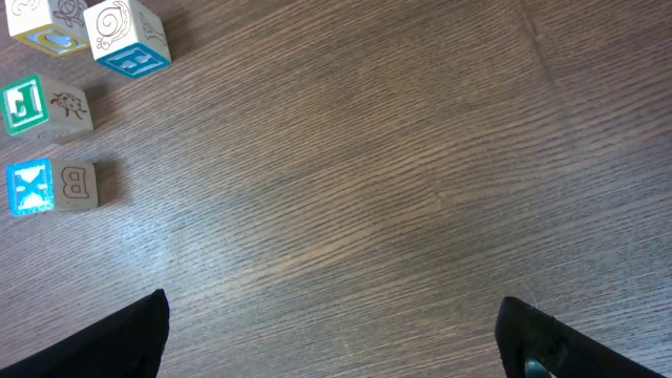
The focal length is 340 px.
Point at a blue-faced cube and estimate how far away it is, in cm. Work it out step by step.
Pixel: (129, 41)
Edge pixels: (90, 47), (162, 28)
Apparent span = √((162 - 90)² + (47 - 28)²) = 74 px
Real span ≈ 4.1 cm
Distance from the camera = focal length · real span / apparent span = 340 · 4.1 / 74 = 18.8 cm
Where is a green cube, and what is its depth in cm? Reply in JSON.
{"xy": [41, 108], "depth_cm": 19.3}
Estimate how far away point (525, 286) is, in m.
0.18
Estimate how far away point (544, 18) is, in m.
0.18
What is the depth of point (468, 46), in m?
0.19
